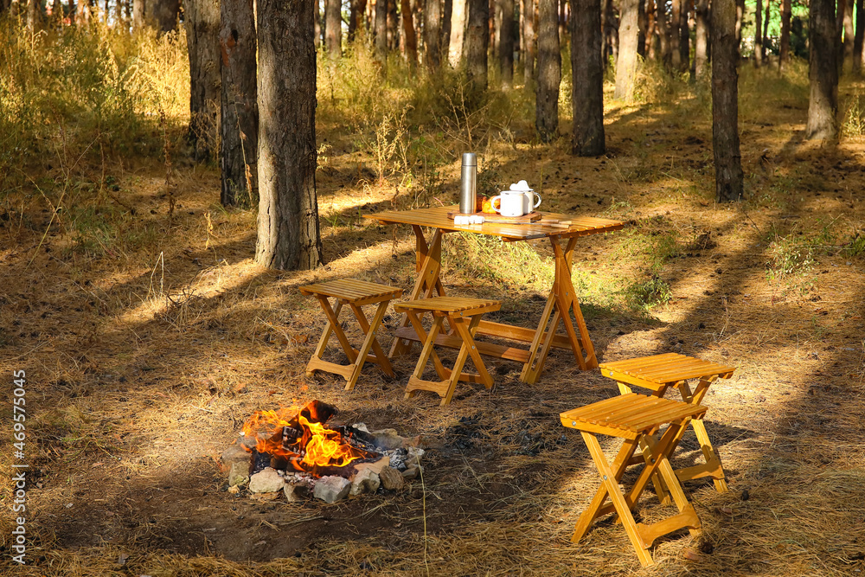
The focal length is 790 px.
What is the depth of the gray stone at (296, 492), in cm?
386.9
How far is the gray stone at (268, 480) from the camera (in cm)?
392.8
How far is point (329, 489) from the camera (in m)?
3.84
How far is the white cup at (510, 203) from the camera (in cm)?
546.9
